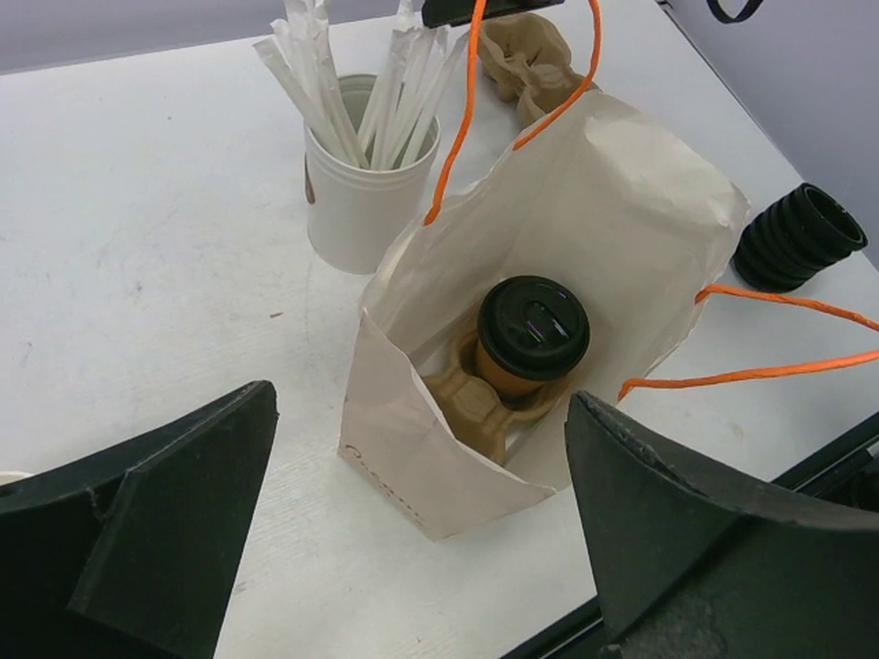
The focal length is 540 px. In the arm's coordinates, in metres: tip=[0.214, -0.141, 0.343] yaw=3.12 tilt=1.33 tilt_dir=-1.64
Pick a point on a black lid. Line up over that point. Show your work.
Black lid: at (532, 319)
Going straight down, the gripper lands at: (351, 523)
Offset right in the picture ≈ 0.118 m
Offset up in the picture ≈ 0.141 m
Picture right, in the arm's axes = (cos(yaw), sin(yaw)) = (cos(3.12), sin(3.12)) = (-1.000, 0.022)
Picture up, in the arm's axes = (-sin(yaw), cos(yaw)) = (-0.022, -1.000)
Move = offset right * picture right + offset up * picture up = 0.118 * (-1.000, 0.022) + 0.141 * (-0.022, -1.000) = (-0.121, -0.138) m
New position = tip + move = (0.214, -0.141) + (-0.121, -0.138) = (0.093, -0.279) m
Length of the move = sqrt((-0.121)^2 + (-0.138)^2) = 0.184 m
Lined up before moving (within 0.02 m)? 0.184 >= 0.02, so no
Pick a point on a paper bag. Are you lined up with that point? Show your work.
Paper bag: at (609, 209)
Going straight down, the gripper lands at: (351, 523)
Offset right in the picture ≈ 0.143 m
Offset up in the picture ≈ 0.183 m
Picture right, in the arm's axes = (cos(yaw), sin(yaw)) = (cos(3.12), sin(3.12)) = (-1.000, 0.022)
Picture up, in the arm's axes = (-sin(yaw), cos(yaw)) = (-0.022, -1.000)
Move = offset right * picture right + offset up * picture up = 0.143 * (-1.000, 0.022) + 0.183 * (-0.022, -1.000) = (-0.147, -0.180) m
New position = tip + move = (0.214, -0.141) + (-0.147, -0.180) = (0.067, -0.321) m
Length of the move = sqrt((-0.147)^2 + (-0.180)^2) = 0.232 m
Lined up (within 0.02 m)? 0.232 >= 0.02, so no
